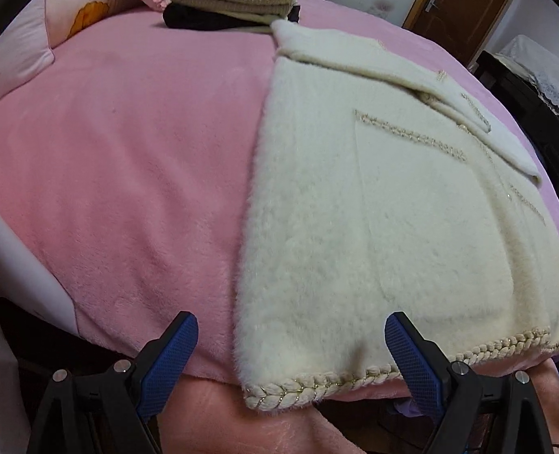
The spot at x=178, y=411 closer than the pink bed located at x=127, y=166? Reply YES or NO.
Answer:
YES.
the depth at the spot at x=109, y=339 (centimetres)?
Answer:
10.8 centimetres.
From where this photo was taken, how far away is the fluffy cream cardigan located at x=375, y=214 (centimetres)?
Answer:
15.5 centimetres.
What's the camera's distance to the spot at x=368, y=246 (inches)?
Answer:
5.7 inches.
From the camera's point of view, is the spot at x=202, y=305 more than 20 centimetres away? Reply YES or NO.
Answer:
NO.
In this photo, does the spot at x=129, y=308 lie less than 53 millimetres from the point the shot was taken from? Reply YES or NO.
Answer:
NO.
